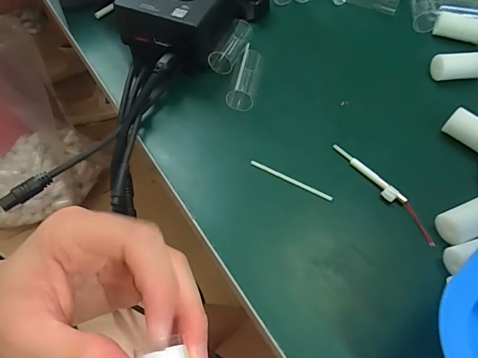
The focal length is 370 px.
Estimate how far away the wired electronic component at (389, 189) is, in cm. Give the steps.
Edge pixels: (334, 143), (434, 244)
Real span ≈ 9.5 cm
Apparent span = √((434 − 334)² + (244 − 143)²) = 142 px
Distance from the camera = focal length × real span / apparent span = 370 × 9.5 / 142 = 24.8 cm
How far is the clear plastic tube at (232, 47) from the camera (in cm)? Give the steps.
Edge pixels: (246, 21), (214, 72)
Real span ≈ 5.2 cm
Apparent span = √((246 − 214)² + (72 − 21)²) = 60 px
Distance from the camera = focal length × real span / apparent span = 370 × 5.2 / 60 = 32.1 cm
